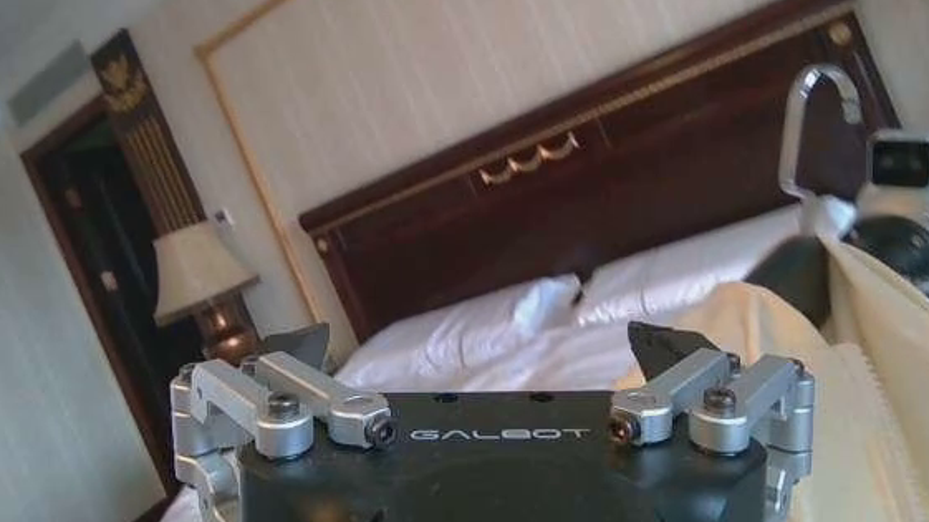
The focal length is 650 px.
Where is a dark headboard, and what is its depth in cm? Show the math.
Position in the image: (577, 211)
Endpoints: (345, 308), (877, 69)
Size in pixels = sqrt((877 - 345)**2 + (308 - 69)**2) = 583 px
Physical size ~ 188.8 cm
Distance = focal length * physical size / size in pixels = 650 * 188.8 / 583 = 210.5 cm
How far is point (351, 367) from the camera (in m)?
2.114
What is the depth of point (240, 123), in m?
2.678
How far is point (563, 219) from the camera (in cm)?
206.9
